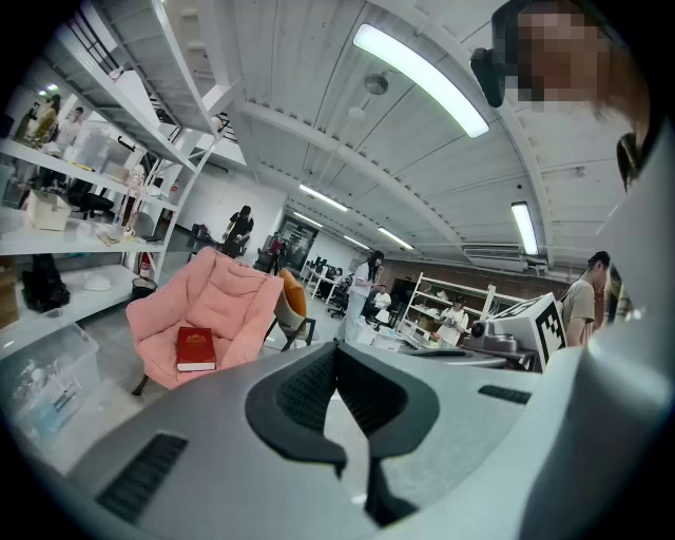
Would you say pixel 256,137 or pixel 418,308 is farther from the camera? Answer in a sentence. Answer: As for pixel 256,137 and pixel 418,308, the farther away is pixel 418,308.
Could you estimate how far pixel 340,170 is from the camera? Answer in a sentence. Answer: In camera coordinates, pixel 340,170 has a depth of 2.81 m.
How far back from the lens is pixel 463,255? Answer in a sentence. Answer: Pixel 463,255 is at a depth of 3.48 m.
